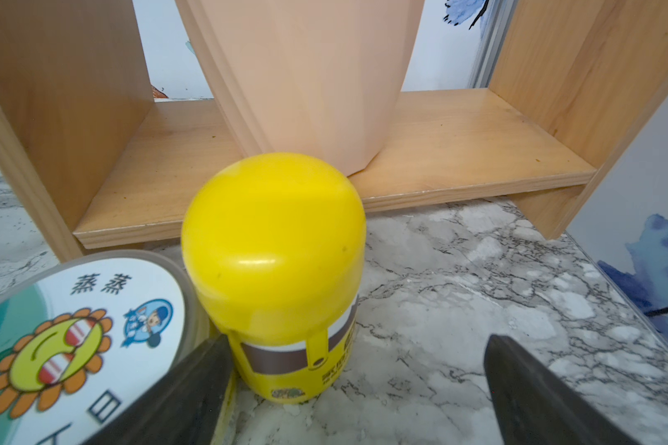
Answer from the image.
Tell the distance of the fingers tips to the yellow-capped bottle at pixel (x=272, y=243).
[A] 9.8 cm
[B] 4.5 cm
[C] 21.5 cm
[D] 2.0 cm
B

